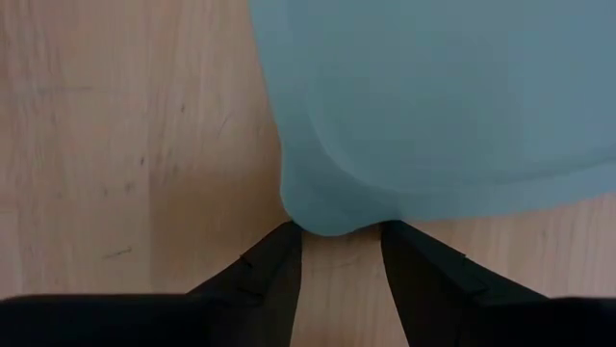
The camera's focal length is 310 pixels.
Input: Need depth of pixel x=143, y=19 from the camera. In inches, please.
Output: ~3.7 in
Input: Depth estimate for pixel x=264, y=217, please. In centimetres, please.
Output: ~10.2 cm
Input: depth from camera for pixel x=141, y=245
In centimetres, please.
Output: ~10.1 cm
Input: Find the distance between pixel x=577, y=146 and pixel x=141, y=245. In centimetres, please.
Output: ~14.3 cm
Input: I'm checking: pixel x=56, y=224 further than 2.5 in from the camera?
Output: yep
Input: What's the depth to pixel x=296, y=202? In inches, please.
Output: ~3.7 in
